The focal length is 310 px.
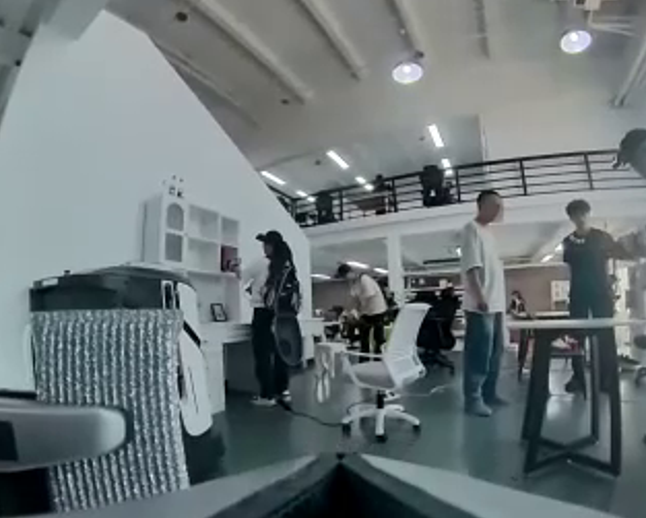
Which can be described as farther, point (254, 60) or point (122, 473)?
point (254, 60)

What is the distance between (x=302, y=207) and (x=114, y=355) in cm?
650.8

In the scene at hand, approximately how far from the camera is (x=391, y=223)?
17.159 feet

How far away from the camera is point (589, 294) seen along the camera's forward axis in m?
2.157

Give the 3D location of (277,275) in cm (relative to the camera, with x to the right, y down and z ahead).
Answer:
(-39.8, 14.0, 268.8)

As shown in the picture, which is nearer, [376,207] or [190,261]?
[190,261]

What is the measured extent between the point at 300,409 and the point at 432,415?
1.112 meters

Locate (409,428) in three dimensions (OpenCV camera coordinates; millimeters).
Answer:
(609, 1189, 1923)

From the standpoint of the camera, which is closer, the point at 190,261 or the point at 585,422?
the point at 585,422

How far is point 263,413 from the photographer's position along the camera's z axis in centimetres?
234.3

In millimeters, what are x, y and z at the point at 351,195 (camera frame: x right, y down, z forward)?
(570, -1290, 6172)

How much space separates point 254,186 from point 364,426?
2955mm

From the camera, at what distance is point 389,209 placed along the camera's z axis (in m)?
5.721

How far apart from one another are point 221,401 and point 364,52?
18.875ft

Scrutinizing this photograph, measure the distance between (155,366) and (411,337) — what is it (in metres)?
2.018

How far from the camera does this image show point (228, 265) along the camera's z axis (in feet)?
10.470

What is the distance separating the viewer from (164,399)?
0.477 feet

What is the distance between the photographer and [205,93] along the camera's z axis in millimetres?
5190

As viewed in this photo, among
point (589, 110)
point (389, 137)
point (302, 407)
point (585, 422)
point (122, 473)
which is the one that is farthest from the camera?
point (389, 137)

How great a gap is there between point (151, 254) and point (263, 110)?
15.868 feet

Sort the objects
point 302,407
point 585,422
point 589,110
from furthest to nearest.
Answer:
point 589,110, point 302,407, point 585,422

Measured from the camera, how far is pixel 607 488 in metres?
0.881

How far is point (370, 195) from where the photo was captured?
5.957 metres
